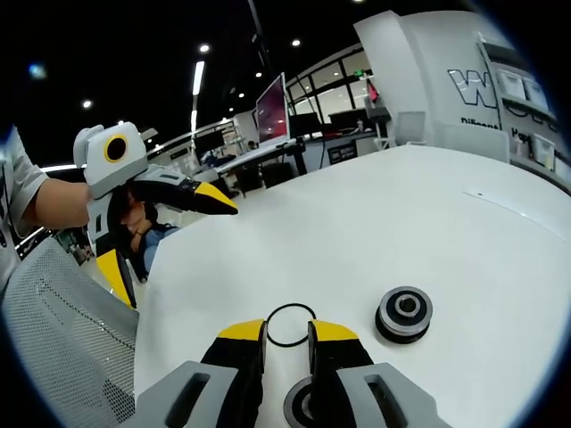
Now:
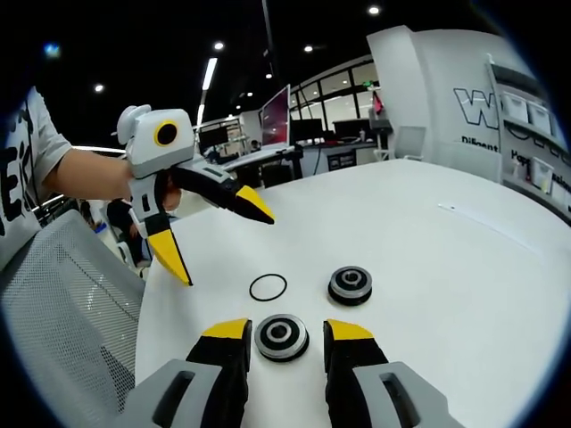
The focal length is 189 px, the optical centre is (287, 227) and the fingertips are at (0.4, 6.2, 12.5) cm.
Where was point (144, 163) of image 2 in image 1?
[99, 182]
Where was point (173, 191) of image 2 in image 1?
[135, 206]
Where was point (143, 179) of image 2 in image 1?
[100, 199]
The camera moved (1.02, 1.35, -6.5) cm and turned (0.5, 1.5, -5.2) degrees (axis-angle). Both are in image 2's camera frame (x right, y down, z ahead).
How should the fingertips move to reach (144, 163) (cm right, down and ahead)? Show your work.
Match in image 1: (99, 182)
Lens distortion: too large to triangulate
Depth by eye ≈ 14.0 cm
Right of the camera ≈ -14.0 cm
Down from the camera ≈ -6.3 cm
From the fingertips = (right, down, depth) - fingertips = (-14.0, -6.3, 14.0) - (0.4, 6.2, 12.5) = (-14.4, -12.5, 1.5) cm
Between the fingers? no
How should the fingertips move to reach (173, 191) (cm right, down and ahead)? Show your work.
Match in image 1: (135, 206)
Lens distortion: too large to triangulate
Depth by eye ≈ 19.9 cm
Right of the camera ≈ -13.9 cm
Down from the camera ≈ -4.5 cm
From the fingertips = (right, down, depth) - fingertips = (-13.9, -4.5, 19.9) - (0.4, 6.2, 12.5) = (-14.3, -10.7, 7.4) cm
Between the fingers? no
